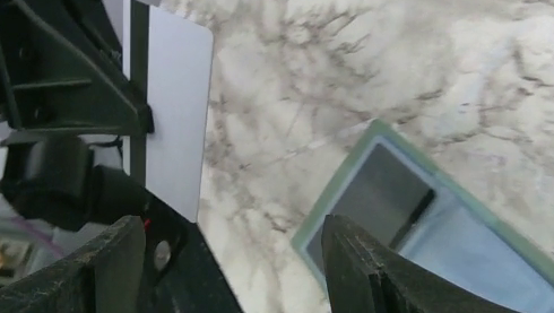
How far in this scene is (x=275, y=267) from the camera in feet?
1.16

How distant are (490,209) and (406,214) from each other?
43 mm

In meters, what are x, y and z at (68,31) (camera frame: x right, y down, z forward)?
(-0.093, -0.056, 0.214)

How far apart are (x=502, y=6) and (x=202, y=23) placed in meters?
0.36

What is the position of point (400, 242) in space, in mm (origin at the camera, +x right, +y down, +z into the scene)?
(66, 46, 264)

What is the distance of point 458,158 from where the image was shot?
26.2 centimetres

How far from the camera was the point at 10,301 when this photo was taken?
7.9 centimetres

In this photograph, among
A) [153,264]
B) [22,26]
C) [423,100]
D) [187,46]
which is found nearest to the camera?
[187,46]

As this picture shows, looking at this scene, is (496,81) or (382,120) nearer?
(496,81)

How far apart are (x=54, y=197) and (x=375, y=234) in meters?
0.30

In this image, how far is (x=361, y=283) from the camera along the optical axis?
10.2cm

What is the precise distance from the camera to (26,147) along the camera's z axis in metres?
0.44

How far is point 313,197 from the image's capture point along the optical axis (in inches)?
13.38

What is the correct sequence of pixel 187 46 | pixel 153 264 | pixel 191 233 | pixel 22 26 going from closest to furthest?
1. pixel 187 46
2. pixel 22 26
3. pixel 191 233
4. pixel 153 264

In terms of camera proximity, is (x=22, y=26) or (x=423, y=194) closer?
(x=22, y=26)

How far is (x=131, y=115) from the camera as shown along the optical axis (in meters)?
0.21

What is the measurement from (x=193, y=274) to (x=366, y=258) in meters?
0.35

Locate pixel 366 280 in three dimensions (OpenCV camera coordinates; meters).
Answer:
(0.017, 0.024, 0.096)

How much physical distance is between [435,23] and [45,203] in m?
0.36

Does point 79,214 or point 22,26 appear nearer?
point 22,26

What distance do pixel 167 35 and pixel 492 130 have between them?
16.6 cm

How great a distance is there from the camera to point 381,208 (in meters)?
0.28

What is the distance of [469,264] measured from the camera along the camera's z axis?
0.23 metres
